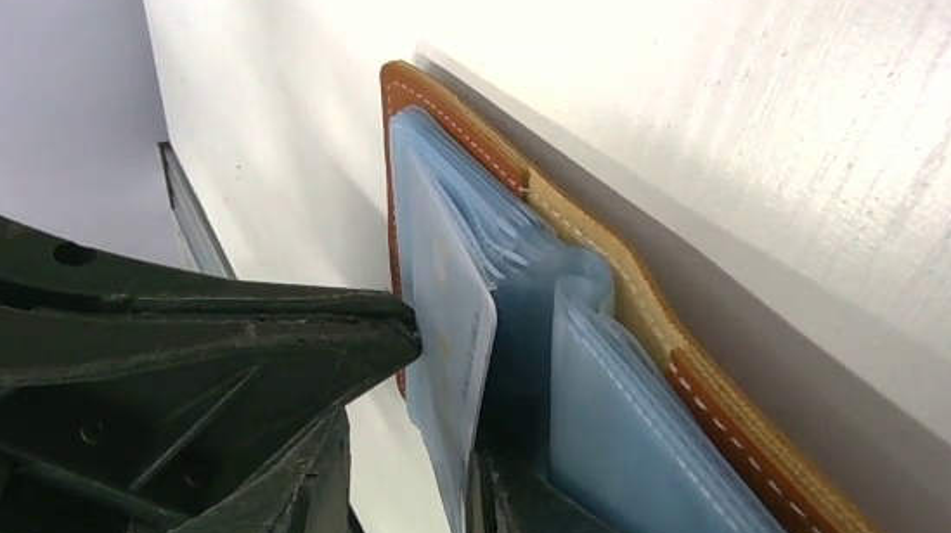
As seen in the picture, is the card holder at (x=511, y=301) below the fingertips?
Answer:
no
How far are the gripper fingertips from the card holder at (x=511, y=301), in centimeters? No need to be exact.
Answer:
5
